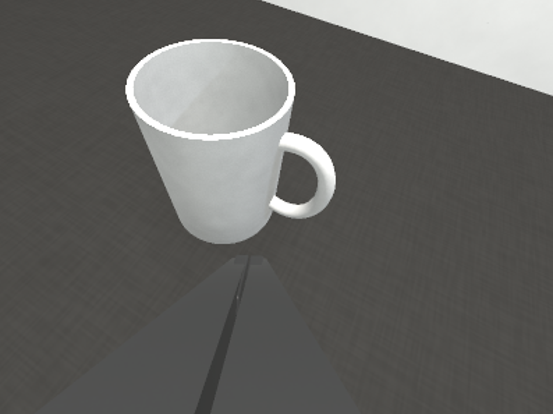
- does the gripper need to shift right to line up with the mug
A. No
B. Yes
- A
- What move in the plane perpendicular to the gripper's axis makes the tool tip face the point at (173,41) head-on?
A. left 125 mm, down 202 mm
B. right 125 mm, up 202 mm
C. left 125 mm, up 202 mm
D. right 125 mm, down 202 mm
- C
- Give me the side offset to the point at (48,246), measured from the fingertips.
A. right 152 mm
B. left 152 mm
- B
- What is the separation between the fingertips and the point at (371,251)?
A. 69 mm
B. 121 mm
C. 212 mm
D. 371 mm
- B
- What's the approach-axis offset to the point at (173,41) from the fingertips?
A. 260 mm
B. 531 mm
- A
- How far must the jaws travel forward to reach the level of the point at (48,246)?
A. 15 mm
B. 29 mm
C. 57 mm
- C
